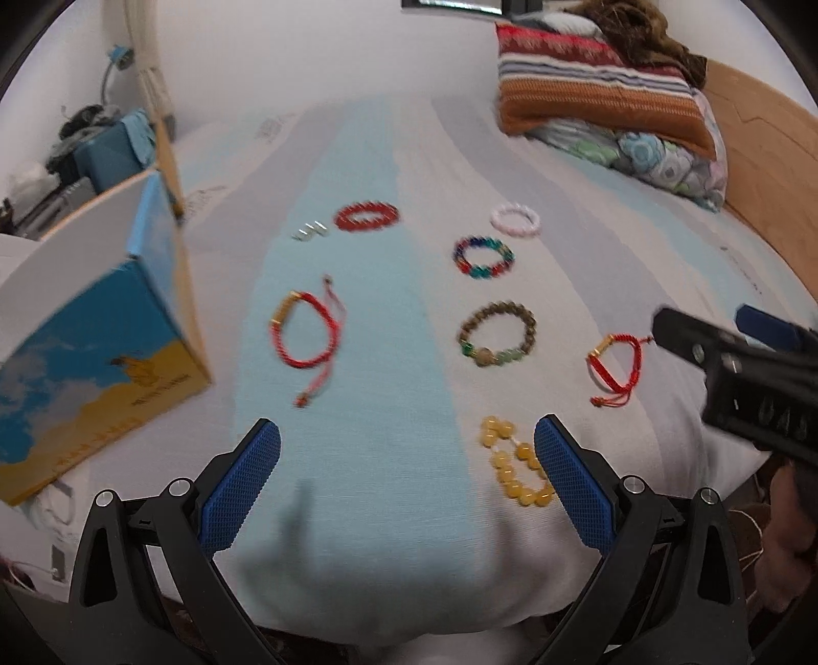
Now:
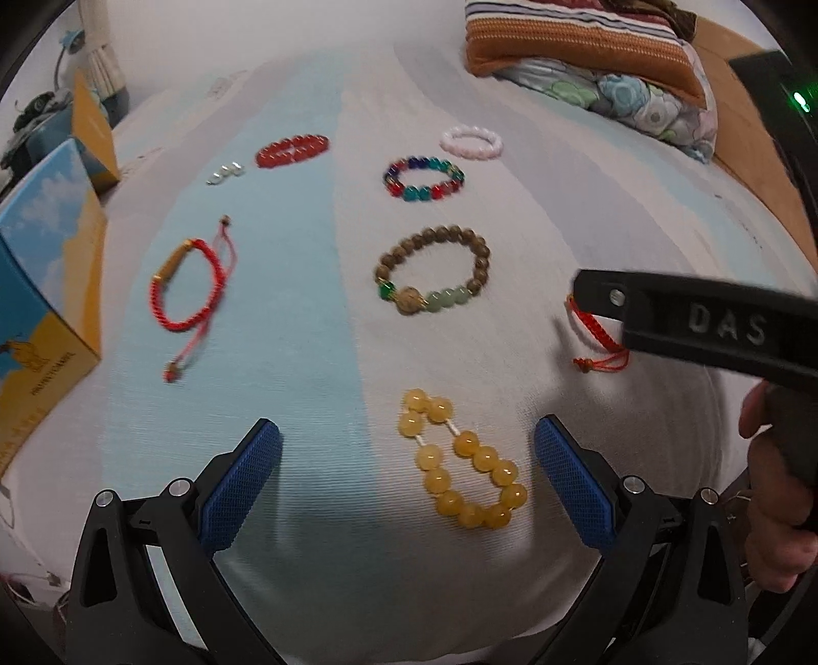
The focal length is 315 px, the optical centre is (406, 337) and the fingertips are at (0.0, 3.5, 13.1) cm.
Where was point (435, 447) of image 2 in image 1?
[504, 453]
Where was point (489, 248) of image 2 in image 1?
[534, 319]
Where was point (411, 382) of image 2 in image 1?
[487, 411]
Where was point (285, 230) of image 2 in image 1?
[382, 295]
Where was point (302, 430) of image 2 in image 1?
[415, 443]
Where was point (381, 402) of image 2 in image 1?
[468, 424]
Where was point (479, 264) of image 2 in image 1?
[528, 331]
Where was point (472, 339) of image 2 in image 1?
[525, 384]
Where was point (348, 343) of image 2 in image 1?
[443, 385]
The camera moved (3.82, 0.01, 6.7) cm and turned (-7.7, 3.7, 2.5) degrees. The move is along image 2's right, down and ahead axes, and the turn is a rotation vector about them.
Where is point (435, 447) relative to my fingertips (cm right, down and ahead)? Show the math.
Match in image 1: (504, 453)
Lens distortion: too large to triangulate
Depth ≈ 11.5 cm
Right of the camera ≈ 1.1 cm
Down from the camera ≈ 4.2 cm
Offset = (right, down, depth) - fingertips = (1.1, 4.2, 11.5) - (0.0, 3.5, 13.1) = (1.1, 0.7, -1.6) cm
Between the fingers? yes
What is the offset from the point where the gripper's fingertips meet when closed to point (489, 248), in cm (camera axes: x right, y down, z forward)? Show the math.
Match in image 1: (534, 319)
Lens distortion: too large to triangulate
Depth ≈ 16.5 cm
Right of the camera ≈ 4.6 cm
Down from the camera ≈ -4.9 cm
Offset = (right, down, depth) - fingertips = (4.6, -4.9, 16.5) - (0.0, 3.5, 13.1) = (4.6, -8.4, 3.4) cm
Between the fingers? no
